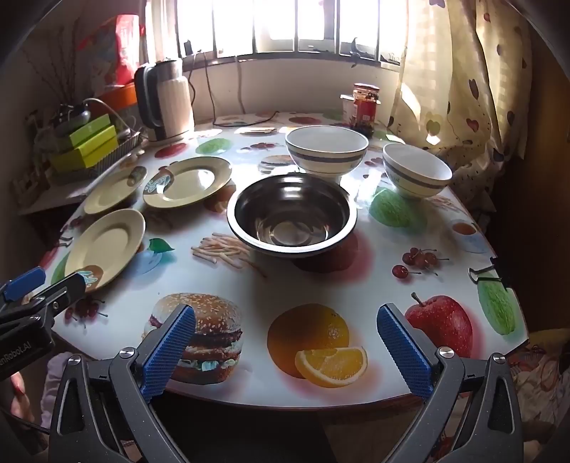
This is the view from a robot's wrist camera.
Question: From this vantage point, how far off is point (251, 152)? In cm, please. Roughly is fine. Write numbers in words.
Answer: Forty centimetres

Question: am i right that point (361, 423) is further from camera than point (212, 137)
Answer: No

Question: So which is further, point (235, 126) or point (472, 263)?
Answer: Point (235, 126)

